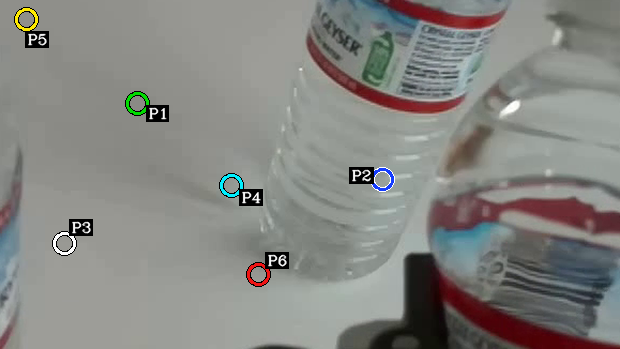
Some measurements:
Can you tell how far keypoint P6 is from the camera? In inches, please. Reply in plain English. That's 12.9 in.
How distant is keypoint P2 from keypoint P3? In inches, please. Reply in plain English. I'd say 5.0 in.
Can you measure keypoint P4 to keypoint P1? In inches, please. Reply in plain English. approx 2.6 in
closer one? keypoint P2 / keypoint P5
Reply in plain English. Keypoint P2, by the look of it.
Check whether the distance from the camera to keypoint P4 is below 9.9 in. no
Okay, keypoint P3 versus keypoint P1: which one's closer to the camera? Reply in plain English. Closer: keypoint P3
